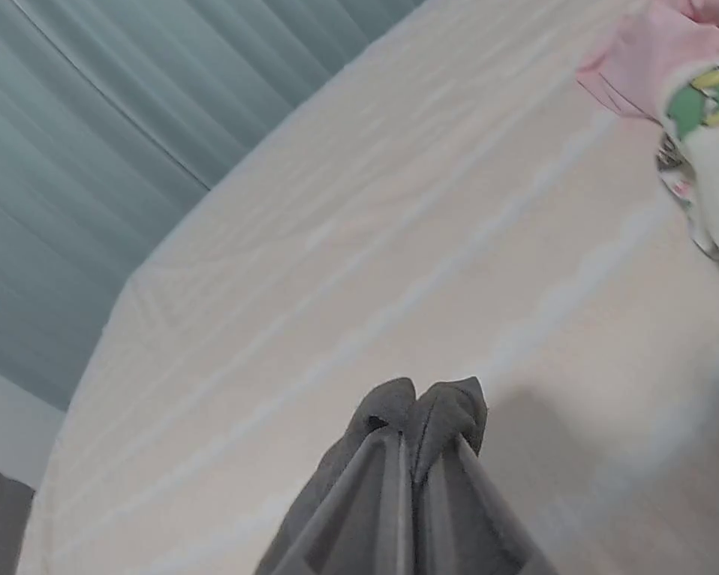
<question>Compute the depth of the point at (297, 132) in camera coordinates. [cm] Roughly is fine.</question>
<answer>74</answer>
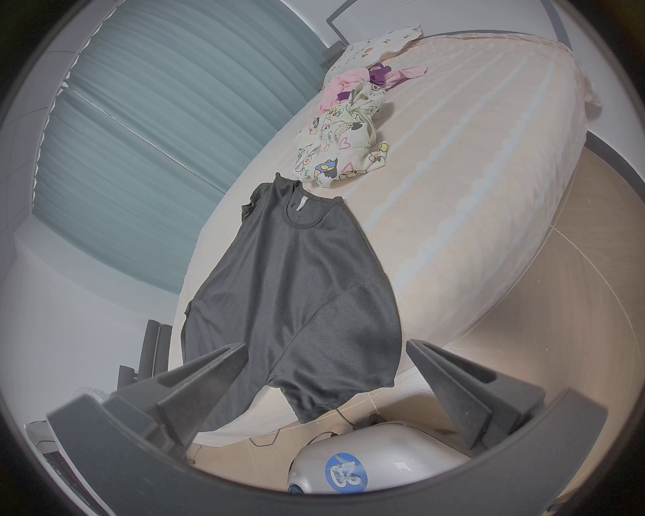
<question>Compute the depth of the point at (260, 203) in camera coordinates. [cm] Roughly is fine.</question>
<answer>44</answer>
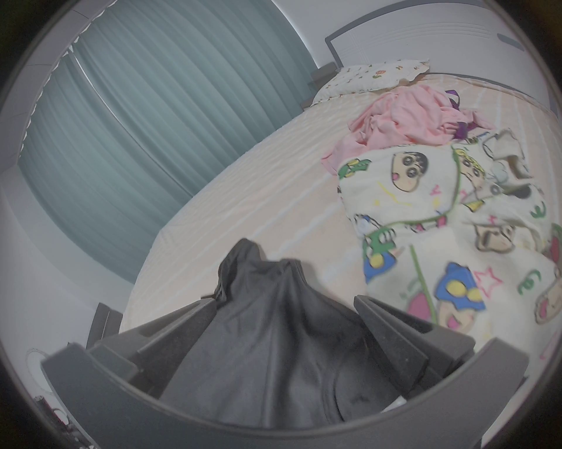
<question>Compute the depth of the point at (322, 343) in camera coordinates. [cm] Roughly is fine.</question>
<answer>11</answer>
